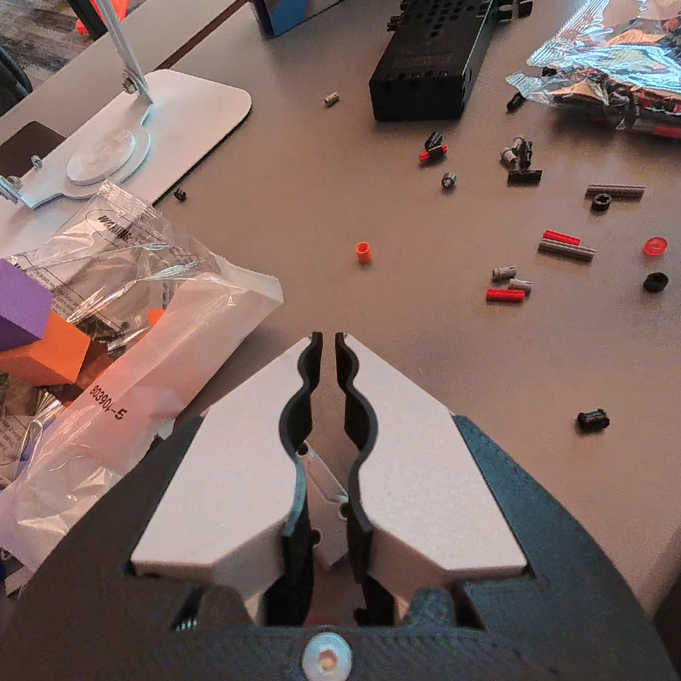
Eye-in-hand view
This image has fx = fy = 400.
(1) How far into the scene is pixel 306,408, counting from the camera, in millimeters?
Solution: Looks like 102 millimeters.
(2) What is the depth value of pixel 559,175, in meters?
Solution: Maybe 0.221 meters.
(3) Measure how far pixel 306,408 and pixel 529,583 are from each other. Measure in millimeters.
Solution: I'd say 61 millimeters.
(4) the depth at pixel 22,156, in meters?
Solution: It's 0.403 meters away.
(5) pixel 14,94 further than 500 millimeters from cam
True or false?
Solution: True
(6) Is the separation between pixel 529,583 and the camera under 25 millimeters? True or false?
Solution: False
